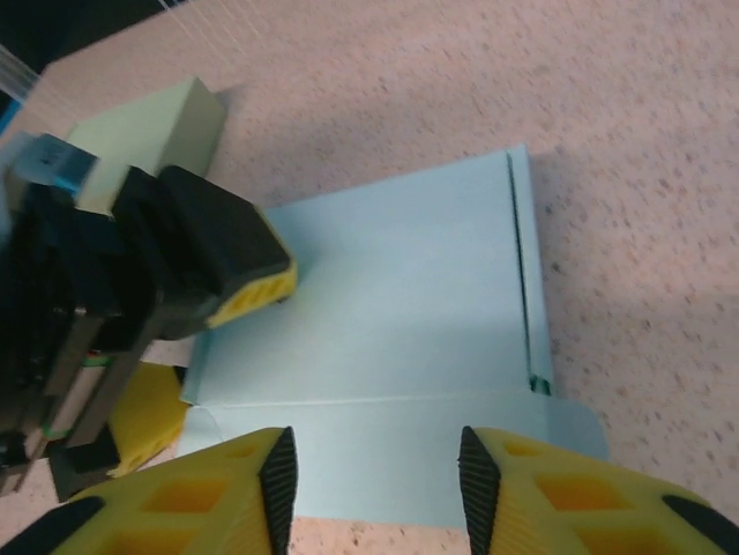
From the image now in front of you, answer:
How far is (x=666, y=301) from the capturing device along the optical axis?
174 millimetres

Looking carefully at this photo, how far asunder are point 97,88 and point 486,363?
60.6cm

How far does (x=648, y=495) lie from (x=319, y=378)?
134mm

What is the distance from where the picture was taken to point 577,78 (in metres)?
0.242

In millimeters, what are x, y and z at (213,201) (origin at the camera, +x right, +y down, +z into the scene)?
(-57, -29, 162)

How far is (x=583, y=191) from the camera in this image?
8.27 inches

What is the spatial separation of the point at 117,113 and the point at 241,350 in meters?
0.292

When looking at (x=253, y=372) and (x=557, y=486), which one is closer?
(x=557, y=486)

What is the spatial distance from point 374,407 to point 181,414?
9.9 cm

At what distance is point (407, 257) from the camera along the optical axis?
188 millimetres

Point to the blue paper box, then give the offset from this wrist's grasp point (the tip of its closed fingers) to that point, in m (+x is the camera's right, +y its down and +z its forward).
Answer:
[403, 288], offset (0.012, -0.032, 0.089)

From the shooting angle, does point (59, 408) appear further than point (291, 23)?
No

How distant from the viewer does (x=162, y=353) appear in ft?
0.916

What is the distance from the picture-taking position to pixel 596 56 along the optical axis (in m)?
0.244

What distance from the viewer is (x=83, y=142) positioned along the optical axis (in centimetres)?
38.1

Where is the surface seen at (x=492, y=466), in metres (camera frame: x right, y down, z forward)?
(0.019, 0.029, 0.072)

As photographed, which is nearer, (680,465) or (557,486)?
(557,486)

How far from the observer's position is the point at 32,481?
10.86 inches
